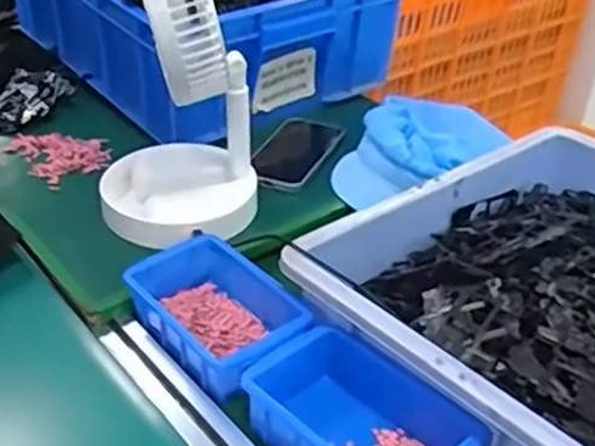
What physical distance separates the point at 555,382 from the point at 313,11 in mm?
483

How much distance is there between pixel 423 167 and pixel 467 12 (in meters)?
0.644

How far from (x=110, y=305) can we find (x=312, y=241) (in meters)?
0.181

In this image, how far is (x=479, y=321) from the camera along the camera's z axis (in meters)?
0.576

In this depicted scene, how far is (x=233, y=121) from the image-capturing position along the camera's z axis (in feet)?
2.355

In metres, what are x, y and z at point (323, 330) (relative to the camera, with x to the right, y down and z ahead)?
(0.018, 0.082, 0.573)

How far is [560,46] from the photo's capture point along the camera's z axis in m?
1.506

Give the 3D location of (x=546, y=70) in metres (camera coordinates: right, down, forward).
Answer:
(0.462, -0.288, 1.515)

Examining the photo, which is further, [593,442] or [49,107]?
[49,107]

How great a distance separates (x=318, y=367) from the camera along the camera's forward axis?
573mm

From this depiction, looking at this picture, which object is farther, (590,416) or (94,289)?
(94,289)

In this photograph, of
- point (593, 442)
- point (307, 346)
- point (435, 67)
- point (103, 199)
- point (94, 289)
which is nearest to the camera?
point (593, 442)

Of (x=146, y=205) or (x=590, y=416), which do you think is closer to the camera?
(x=590, y=416)

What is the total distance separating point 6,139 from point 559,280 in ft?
2.005

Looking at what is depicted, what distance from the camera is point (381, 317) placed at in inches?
21.21

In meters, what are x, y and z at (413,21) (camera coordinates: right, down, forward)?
(0.176, -0.315, 1.224)

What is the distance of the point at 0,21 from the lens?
1.097m

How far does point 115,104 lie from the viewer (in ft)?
2.925

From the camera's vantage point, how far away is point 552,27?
146.1 cm

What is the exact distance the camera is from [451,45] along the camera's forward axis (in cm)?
133.7

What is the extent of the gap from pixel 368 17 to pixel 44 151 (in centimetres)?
40.7

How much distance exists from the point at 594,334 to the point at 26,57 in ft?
2.460

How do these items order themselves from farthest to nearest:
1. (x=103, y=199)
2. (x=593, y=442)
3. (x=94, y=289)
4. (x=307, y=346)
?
(x=103, y=199) > (x=94, y=289) > (x=307, y=346) > (x=593, y=442)
